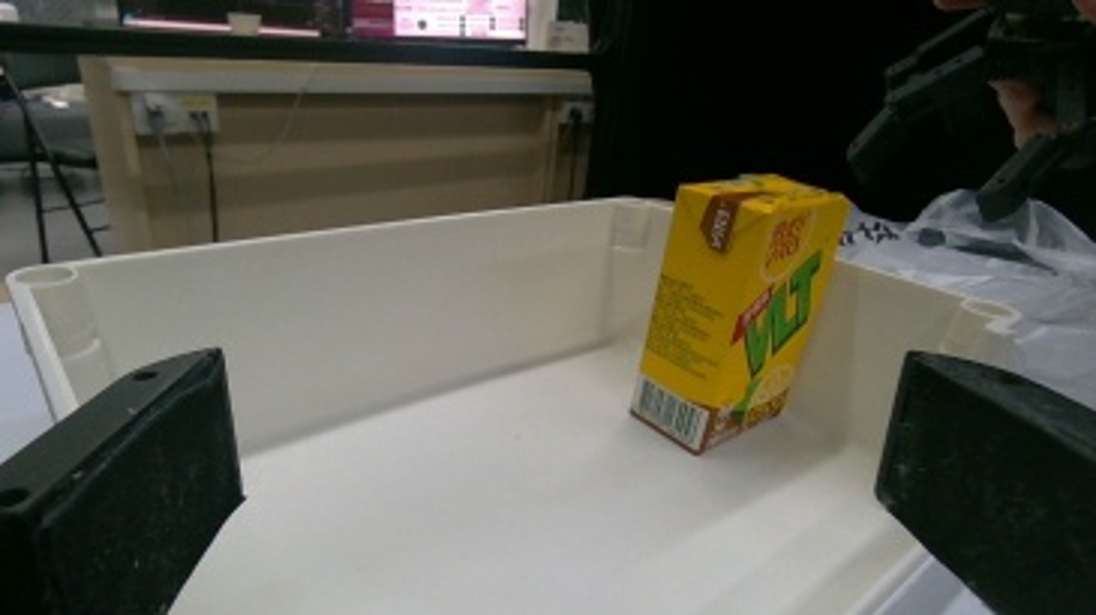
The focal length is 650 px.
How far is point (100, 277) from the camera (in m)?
0.215
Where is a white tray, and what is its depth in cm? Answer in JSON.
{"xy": [472, 520], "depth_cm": 24.1}
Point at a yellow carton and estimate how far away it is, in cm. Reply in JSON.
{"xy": [758, 223], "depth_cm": 23.8}
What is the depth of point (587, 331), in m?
0.372
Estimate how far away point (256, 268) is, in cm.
24.8
